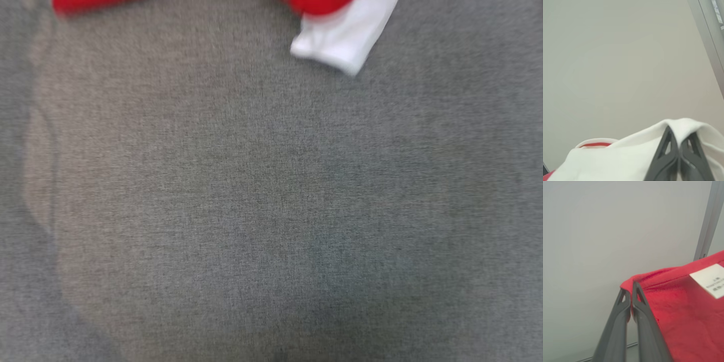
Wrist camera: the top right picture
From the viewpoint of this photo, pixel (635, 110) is 0.534 m away.
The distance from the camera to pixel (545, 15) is 0.628 m.
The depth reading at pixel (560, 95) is 0.738 m.
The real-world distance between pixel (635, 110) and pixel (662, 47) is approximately 0.197 m.
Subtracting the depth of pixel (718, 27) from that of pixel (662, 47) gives 0.084 m.
